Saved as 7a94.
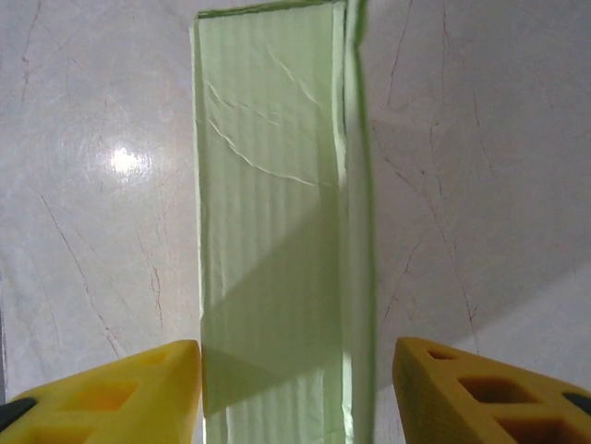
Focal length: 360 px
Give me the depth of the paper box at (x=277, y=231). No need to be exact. I'd say 85 mm.
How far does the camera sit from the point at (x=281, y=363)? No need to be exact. The depth is 85 mm.
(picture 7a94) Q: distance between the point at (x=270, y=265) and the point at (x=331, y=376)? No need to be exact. I get 30 mm.
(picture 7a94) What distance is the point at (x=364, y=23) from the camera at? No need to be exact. Roughly 181 mm.
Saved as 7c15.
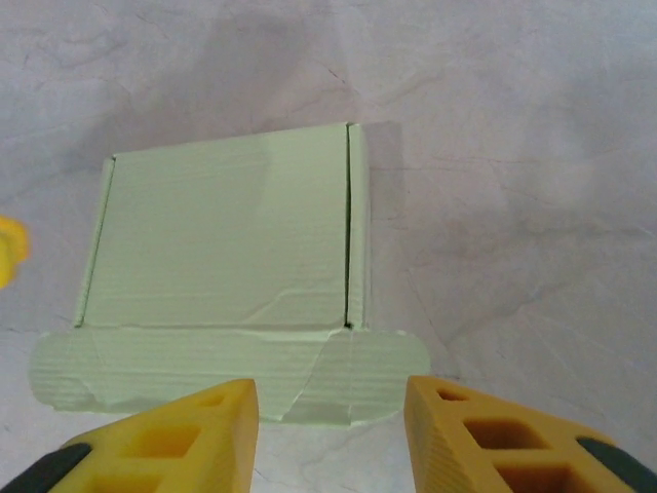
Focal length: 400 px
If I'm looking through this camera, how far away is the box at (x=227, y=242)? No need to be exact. 198 mm or so.
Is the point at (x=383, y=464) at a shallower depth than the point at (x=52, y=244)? yes
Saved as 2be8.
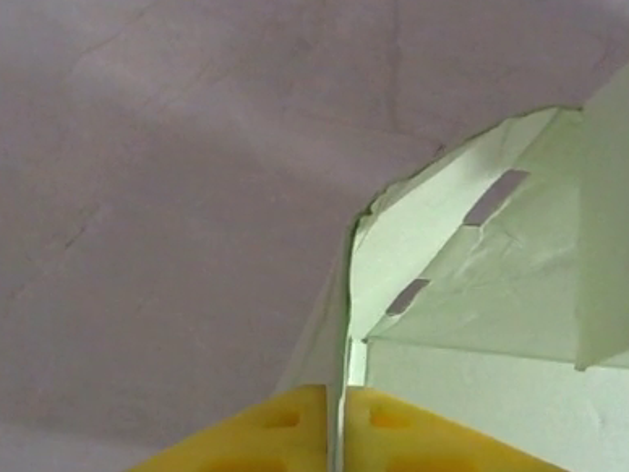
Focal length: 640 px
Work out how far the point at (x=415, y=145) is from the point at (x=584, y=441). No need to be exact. I get 108 mm.
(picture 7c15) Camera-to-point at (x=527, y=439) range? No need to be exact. Around 66 mm.
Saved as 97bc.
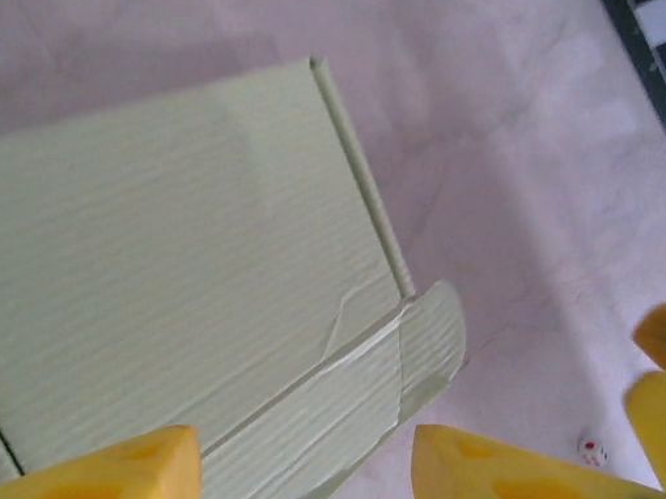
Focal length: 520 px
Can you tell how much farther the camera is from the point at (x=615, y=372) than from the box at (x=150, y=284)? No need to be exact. Something like 261 mm.
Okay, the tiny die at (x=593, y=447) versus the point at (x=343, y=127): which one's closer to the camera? The point at (x=343, y=127) is in front.
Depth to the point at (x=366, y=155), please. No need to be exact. That's 262 mm.
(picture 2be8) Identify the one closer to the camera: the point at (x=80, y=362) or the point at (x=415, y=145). The point at (x=80, y=362) is closer.
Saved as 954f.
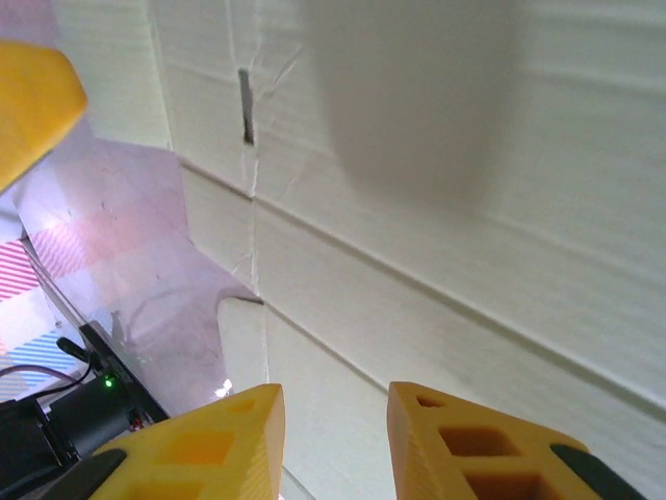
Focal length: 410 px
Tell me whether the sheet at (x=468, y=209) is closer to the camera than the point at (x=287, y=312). yes
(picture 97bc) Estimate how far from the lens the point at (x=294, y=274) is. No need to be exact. That's 175 mm.
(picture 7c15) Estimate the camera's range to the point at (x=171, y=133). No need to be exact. Close to 285 mm.
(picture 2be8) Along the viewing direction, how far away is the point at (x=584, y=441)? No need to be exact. It's roughly 191 mm from the lens.
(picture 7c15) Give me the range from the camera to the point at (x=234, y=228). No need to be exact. I'd estimate 200 mm.
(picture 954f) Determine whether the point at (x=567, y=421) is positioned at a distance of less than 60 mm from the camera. no
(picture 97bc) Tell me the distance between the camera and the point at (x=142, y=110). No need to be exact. I'd estimate 148 mm.
